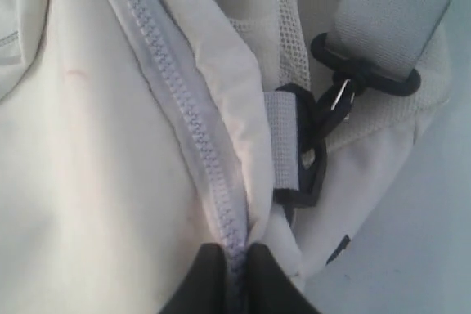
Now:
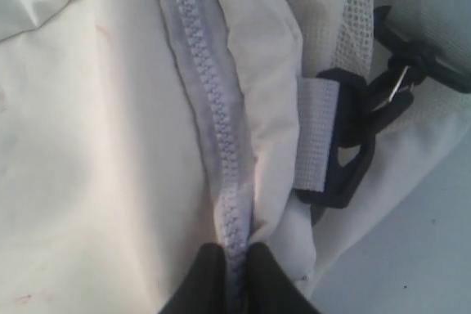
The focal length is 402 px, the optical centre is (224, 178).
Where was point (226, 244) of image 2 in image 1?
moved
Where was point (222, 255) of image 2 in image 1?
on the gripper
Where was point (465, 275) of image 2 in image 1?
out of view
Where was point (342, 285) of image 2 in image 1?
out of view
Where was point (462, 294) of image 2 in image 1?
out of view
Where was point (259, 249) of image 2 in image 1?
on the gripper
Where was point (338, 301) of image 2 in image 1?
out of view
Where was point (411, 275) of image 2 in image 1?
out of view
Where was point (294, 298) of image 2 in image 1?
on the gripper
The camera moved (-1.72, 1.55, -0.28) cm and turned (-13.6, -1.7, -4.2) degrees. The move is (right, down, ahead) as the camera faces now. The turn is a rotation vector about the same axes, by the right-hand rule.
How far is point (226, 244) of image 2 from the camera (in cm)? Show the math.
Same point in image 1: it moved, so can't triangulate
Estimated depth: about 11.5 cm
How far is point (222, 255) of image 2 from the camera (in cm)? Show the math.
Same point in image 1: it moves with the camera, so can't triangulate
Estimated depth: about 11.1 cm
